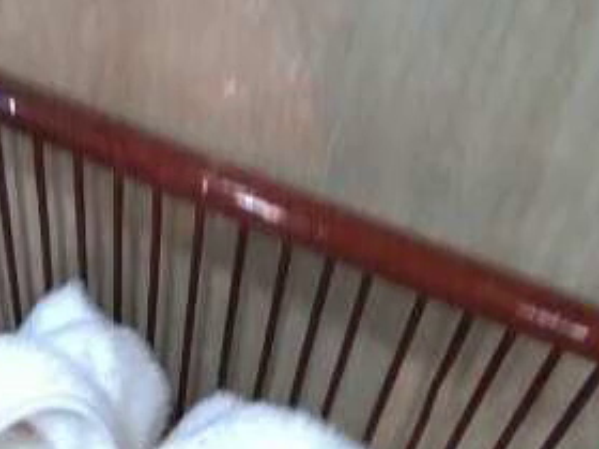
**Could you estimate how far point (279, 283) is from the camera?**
333 millimeters

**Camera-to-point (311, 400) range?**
368 millimeters

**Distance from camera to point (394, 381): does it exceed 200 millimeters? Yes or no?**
yes

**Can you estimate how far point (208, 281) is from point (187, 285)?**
12 millimeters

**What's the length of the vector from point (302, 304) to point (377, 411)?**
61 millimeters

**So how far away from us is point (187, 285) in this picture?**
350 millimeters

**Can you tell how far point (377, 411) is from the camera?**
364 millimeters

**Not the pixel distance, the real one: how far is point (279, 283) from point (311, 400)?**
62 millimeters

